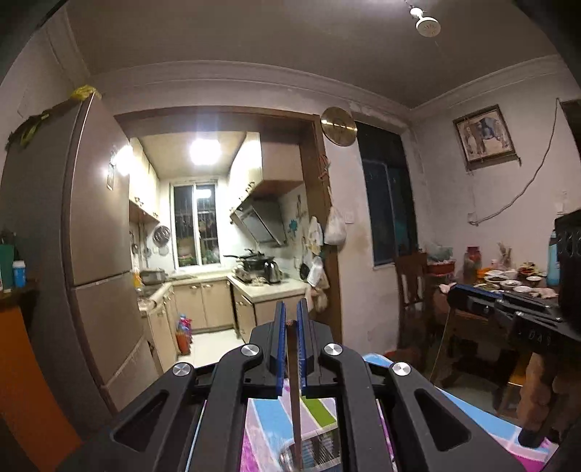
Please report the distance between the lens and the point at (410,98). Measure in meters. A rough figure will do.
1.71 m
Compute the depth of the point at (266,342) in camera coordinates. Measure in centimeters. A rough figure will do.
9 cm
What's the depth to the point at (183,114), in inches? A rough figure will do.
46 in
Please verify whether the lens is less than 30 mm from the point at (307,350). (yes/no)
no
